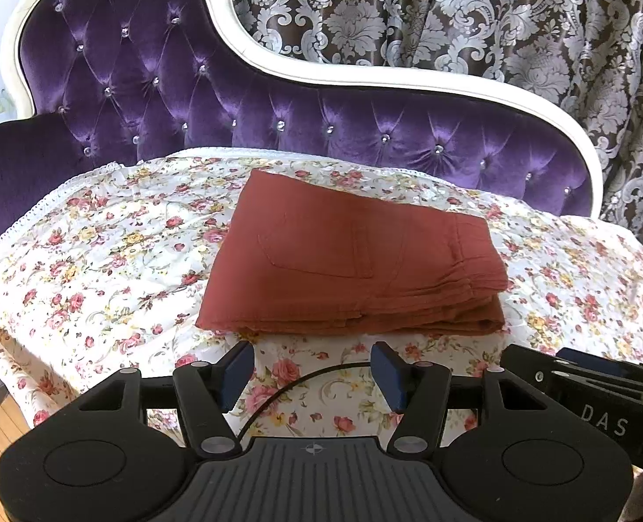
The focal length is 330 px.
Comparing the purple tufted backrest at (272, 113) and the pants at (347, 261), the smaller distance from the camera belongs to the pants.
The vector from the purple tufted backrest at (272, 113) to the pants at (347, 261) has a length of 38.3 cm.
Out of the surface at (304, 176) and the floral sheet at (97, 261), closest to the camera is the floral sheet at (97, 261).
Comparing the surface at (116, 294) with the surface at (189, 416), the object at greater depth is the surface at (116, 294).
